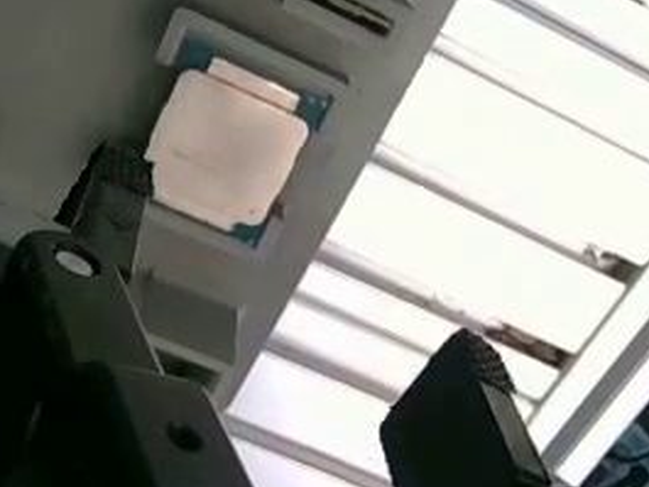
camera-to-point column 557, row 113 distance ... 13 inches
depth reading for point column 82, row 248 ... 5 inches
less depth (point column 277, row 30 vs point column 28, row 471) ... point column 28, row 471
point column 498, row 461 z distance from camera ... 5 inches
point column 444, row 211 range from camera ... 13 inches
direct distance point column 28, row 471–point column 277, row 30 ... 9 inches
